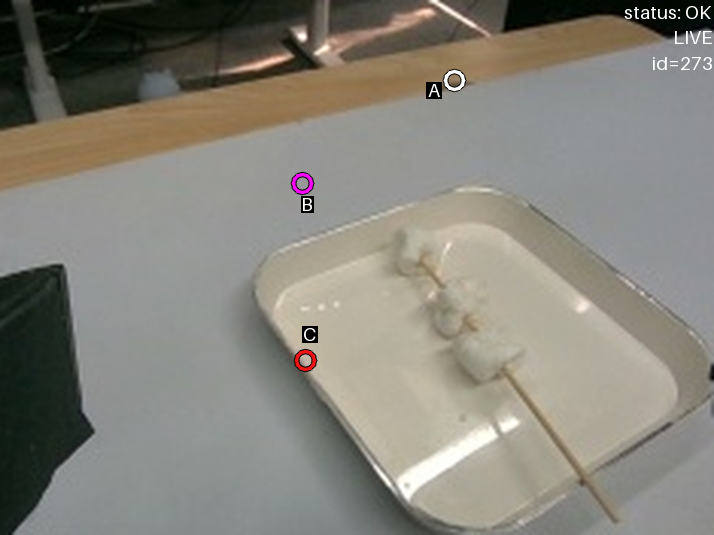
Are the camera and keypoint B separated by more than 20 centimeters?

Yep.

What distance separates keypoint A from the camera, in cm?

It's roughly 51 centimeters from the lens.

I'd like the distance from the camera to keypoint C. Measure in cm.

About 27 centimeters.

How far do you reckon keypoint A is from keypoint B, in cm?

~20 centimeters

